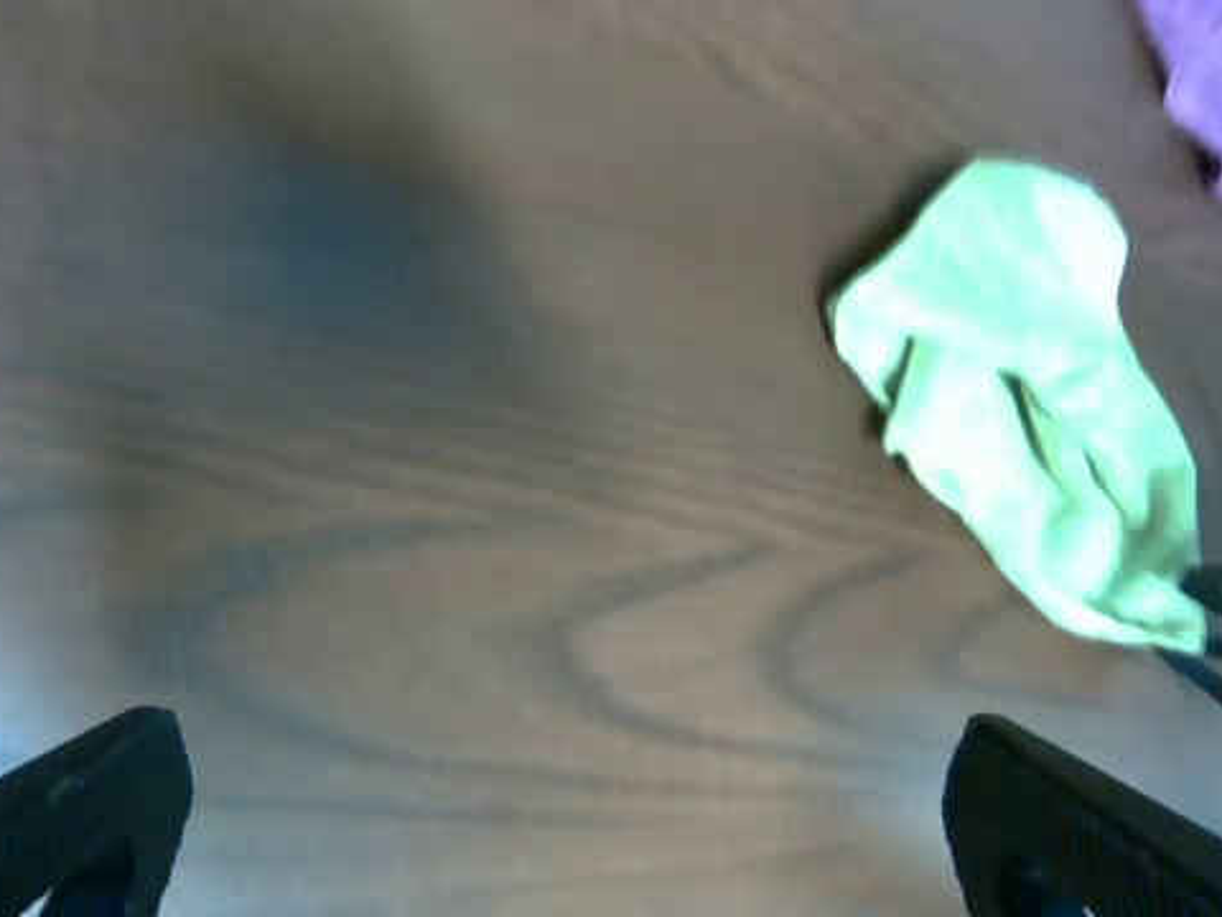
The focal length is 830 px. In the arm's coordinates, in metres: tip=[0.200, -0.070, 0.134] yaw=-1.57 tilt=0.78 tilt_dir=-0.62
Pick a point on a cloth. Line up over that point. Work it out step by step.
Cloth: at (1037, 436)
Going straight down, the gripper lands at: (277, 654)
Error right in the picture ≈ 0.335 m
Error up in the picture ≈ 0.091 m
Picture right, in the arm's axes = (cos(yaw), sin(yaw)) = (cos(-1.57), sin(-1.57)) = (0.001, -1.000)
Picture up, in the arm's axes = (-sin(yaw), cos(yaw)) = (1.000, 0.001)
Move = error right · picture right + error up · picture up = 0.335 · (0.001, -1.000) + 0.091 · (1.000, 0.001) = (0.091, -0.335) m
Target = tip + move = (0.200, -0.070) + (0.091, -0.335) = (0.291, -0.405) m
Length of the move = √(0.091² + (-0.335)²) = 0.347 m
Lined up already (within 0.02 m)? 0.347 ≥ 0.02, so no
